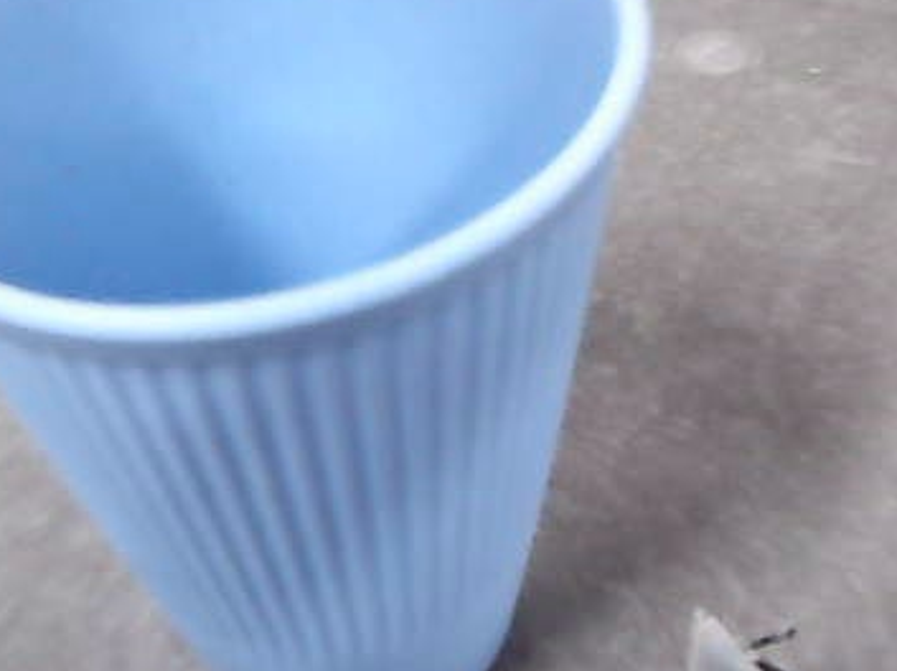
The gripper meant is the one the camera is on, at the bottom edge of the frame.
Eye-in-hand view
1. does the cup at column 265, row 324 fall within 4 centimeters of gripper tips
no
